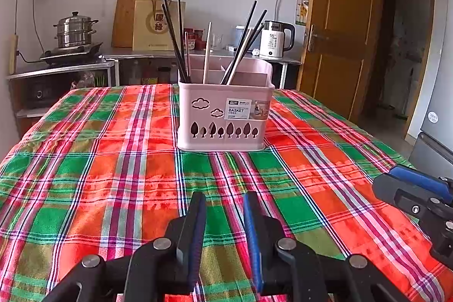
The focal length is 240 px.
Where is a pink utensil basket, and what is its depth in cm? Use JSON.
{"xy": [220, 117], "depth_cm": 36.2}
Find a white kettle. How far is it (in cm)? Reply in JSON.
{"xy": [273, 48], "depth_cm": 133.4}
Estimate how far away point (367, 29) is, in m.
1.510
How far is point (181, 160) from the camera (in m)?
0.340
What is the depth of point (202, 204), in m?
0.112
